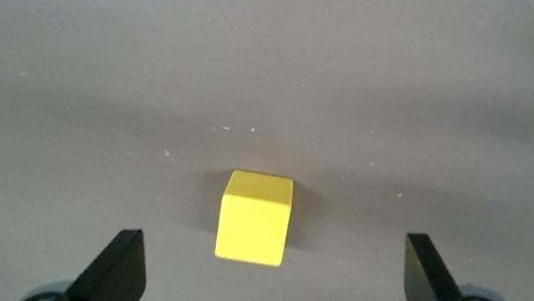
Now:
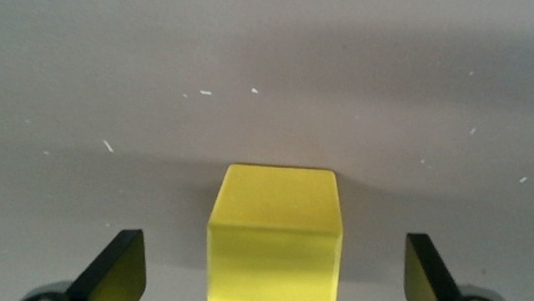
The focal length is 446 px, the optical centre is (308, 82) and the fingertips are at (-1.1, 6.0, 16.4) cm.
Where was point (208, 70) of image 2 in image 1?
[228, 116]
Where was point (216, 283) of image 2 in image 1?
[223, 228]
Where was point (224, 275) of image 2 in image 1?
[229, 224]
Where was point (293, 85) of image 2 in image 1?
[274, 129]
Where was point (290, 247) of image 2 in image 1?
[265, 213]
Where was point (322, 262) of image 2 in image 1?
[280, 223]
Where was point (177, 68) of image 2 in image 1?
[211, 113]
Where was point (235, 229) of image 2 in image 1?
[238, 200]
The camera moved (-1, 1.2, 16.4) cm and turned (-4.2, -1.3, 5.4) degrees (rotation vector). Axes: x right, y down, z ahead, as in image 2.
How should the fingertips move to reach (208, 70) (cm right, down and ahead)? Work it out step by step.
Same point in image 1: (228, 116)
Lens distortion: small
Corrected for the turn = (228, 116) rotated by (4.2, 1.3, -5.4) degrees = (241, 90)
Disparity in x = 241 - 208 = 33 px
Pixels from centre = 241 - 308 = -67 px
Depth = (focal length × move right - pixels from centre × move ahead) / disparity = (446 × (-1) - (-67) × 16.4) / 33 = (-446 - (-1098.8)) / 33 = 652.8 / 33 = 19.8 cm
Right of the camera = (x - centre x) × depth / focal length = (208 - 308) × 19.8 / 446 = -4.4 cm
Down from the camera = (y - centre y) × depth / focal length = (70 - 82) × 19.8 / 446 = -0.5 cm
Offset = (right, down, depth) - fingertips = (-4.4, -0.5, 19.8) - (-1.1, 6.0, 16.4) = (-3.3, -6.5, 3.4) cm
If I closed now, would that point be between the fingertips? no
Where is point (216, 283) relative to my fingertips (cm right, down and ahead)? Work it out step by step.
Same point in image 1: (223, 228)
Lens distortion: small
Corrected for the turn = (223, 228) rotated by (4.2, 1.3, -5.4) degrees = (247, 199)
Disparity in y = 199 - 283 = -84 px
Pixels from centre = 199 - 82 = 117 px
Depth = (focal length × move down - pixels from centre × move ahead) / disparity = (446 × 1.2 - 117 × 16.4) / (-84) = (535.2 - 1918.8) / (-84) = -1383.6 / (-84) = 16.5 cm
Right of the camera = (x - centre x) × depth / focal length = (216 - 308) × 16.5 / 446 = -3.4 cm
Down from the camera = (y - centre y) × depth / focal length = (283 - 82) × 16.5 / 446 = 7.4 cm
Offset = (right, down, depth) - fingertips = (-3.4, 7.4, 16.5) - (-1.1, 6.0, 16.4) = (-2.3, 1.4, 0.1) cm
If I closed now, would that point be between the fingertips? maybe
